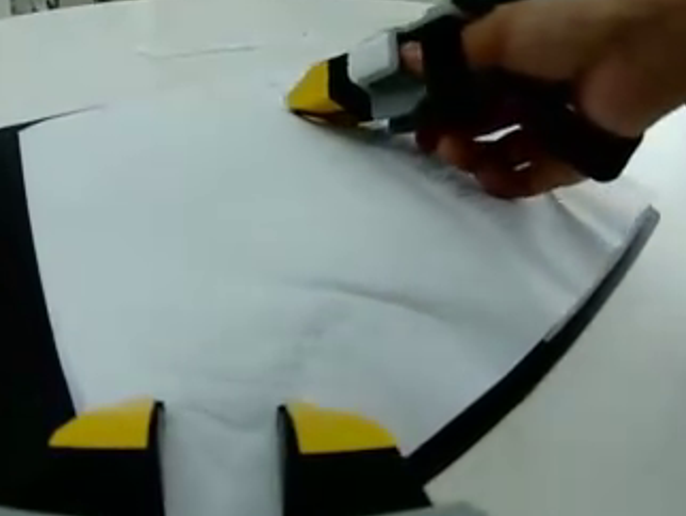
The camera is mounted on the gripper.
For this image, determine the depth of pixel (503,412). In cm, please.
Estimated at 14.6 cm.
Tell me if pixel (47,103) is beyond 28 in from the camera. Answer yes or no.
No.
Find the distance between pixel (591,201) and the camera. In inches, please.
Roughly 10.1 in.
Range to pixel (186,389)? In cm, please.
It's 12.7 cm away.
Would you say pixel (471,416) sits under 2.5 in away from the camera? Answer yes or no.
No.
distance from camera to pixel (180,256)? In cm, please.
Roughly 17.2 cm from the viewpoint.
